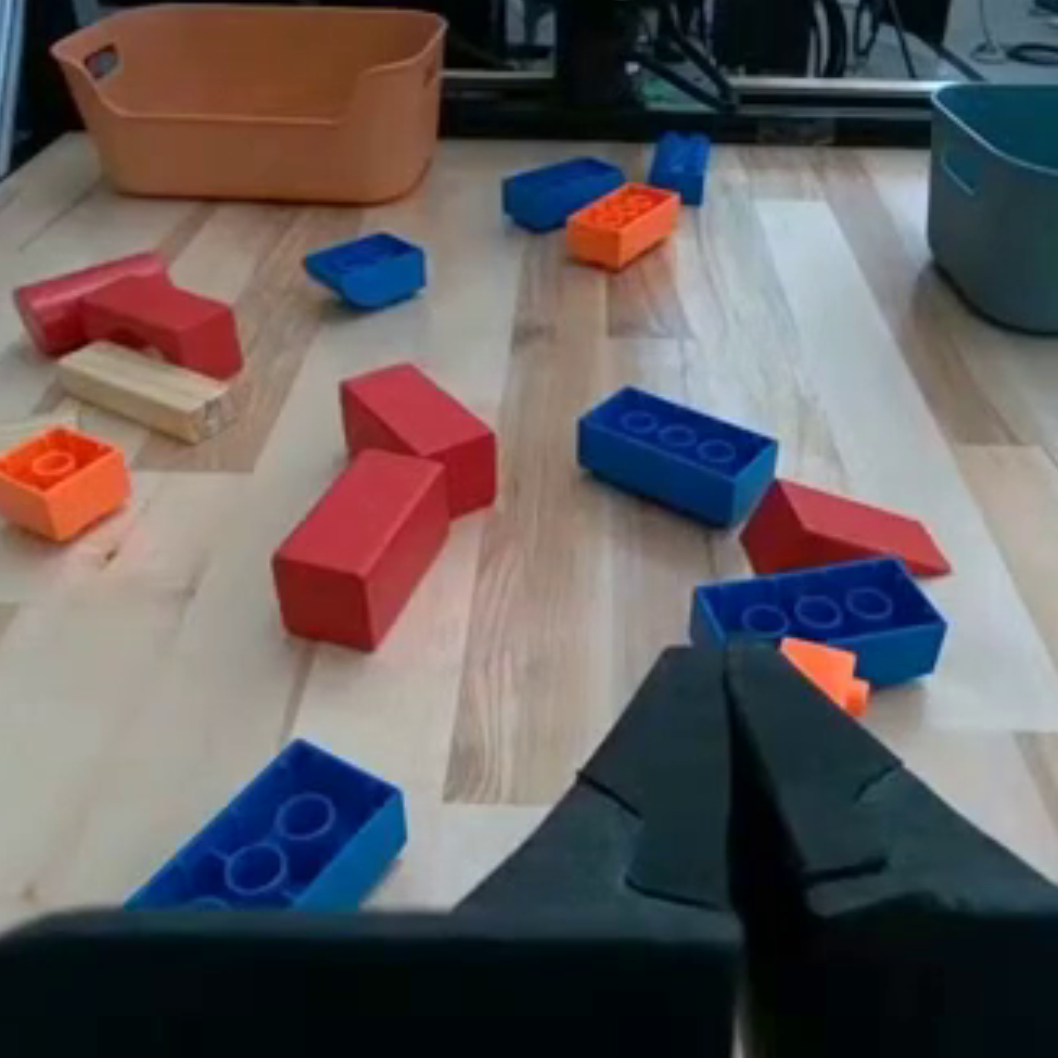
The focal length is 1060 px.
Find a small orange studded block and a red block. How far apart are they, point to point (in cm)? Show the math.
Small orange studded block: at (620, 226), depth ≈ 53.5 cm
Red block: at (359, 551), depth ≈ 30.2 cm
Offset across the image ≈ 17.6 cm
Depth offset = 53.5 - 30.2 = 23.3 cm
Total distance = √(offset across the image² + depth offset²) = √(17.6² + 23.3²) = 29.2 cm
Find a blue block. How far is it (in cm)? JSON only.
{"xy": [294, 851], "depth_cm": 23.3}
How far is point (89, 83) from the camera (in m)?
0.561
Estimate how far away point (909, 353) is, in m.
0.473
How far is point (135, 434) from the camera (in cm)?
40.4
